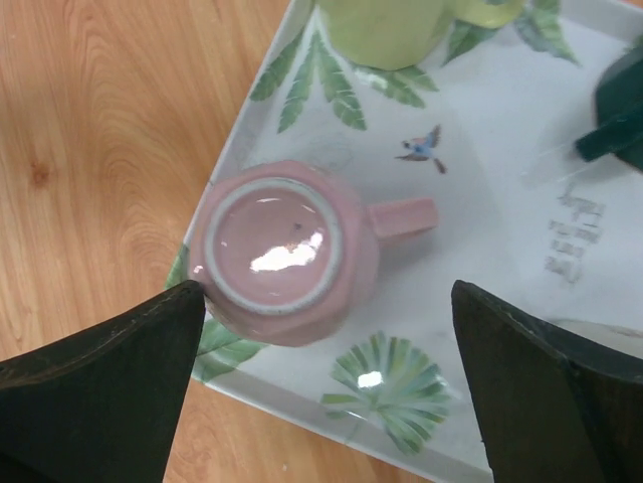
Operator: Let me know the depth of point [138, 372].
Robot: about 9.7 cm
Operator: Which is closest to the camera between point [361, 254] and point [537, 178]?
Robot: point [361, 254]
Operator: Okay, point [98, 156] versus point [335, 231]: which one's closer to the camera?
Robot: point [335, 231]
Operator: What depth does the camera see point [559, 71] at?
Robot: about 26.7 cm
Operator: Compute the depth of point [602, 151] in camera coordinates.
Robot: about 22.4 cm
